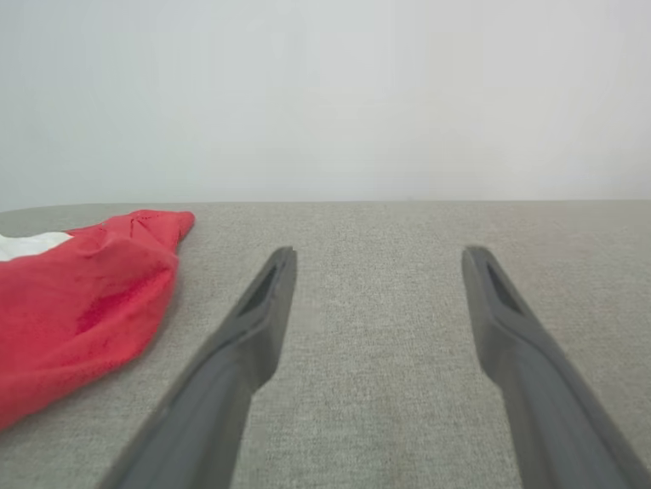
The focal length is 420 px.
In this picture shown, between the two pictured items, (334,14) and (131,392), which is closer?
(131,392)

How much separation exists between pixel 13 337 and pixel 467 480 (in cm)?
21.5

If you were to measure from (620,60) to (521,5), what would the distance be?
15.9cm

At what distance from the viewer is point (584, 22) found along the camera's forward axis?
469 millimetres

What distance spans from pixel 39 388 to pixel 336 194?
43.8 centimetres

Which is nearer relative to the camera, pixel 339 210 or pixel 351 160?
pixel 339 210

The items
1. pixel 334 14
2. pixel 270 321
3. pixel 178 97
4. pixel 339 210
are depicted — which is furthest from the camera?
pixel 178 97

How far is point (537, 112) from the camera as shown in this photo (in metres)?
0.521

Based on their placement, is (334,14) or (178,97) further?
(178,97)

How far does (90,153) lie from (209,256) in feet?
1.147

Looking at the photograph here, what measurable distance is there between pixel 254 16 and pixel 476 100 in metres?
0.287

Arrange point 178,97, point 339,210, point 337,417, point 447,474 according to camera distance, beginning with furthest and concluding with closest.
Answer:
point 178,97 → point 339,210 → point 337,417 → point 447,474

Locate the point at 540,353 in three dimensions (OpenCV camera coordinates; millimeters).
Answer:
(40, 20, 72)

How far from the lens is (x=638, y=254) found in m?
0.299

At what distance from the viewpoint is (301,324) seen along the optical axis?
0.240 meters

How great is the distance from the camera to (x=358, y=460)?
171 millimetres

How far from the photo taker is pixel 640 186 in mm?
568

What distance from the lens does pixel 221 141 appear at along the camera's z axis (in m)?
0.544

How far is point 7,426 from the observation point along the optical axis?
0.179 meters

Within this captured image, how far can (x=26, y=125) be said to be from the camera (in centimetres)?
53.8

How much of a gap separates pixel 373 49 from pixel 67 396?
453 millimetres

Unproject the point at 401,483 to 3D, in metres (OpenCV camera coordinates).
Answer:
(0.031, 0.096, 0.162)

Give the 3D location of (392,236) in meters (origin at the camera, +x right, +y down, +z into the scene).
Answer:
(0.055, -0.007, 0.327)
